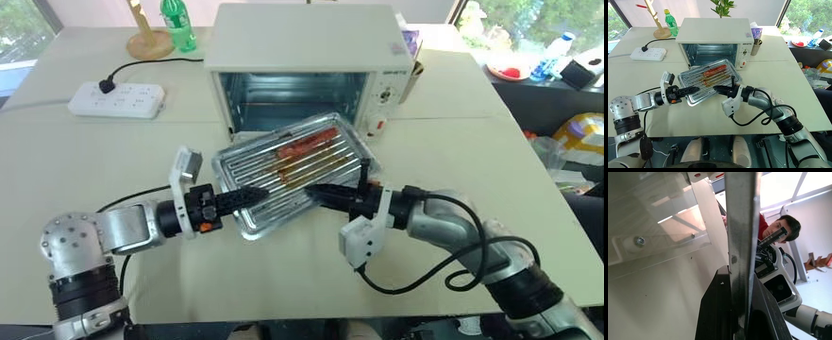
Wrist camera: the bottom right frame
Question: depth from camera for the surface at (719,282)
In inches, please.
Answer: 3.0 in

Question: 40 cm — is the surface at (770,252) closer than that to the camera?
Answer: Yes

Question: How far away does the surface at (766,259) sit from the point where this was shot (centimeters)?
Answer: 20.0 cm

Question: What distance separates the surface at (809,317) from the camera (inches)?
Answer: 12.9 in

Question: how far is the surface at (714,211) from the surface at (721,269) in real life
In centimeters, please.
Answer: 46.6 cm

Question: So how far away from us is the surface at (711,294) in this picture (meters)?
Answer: 0.070 m

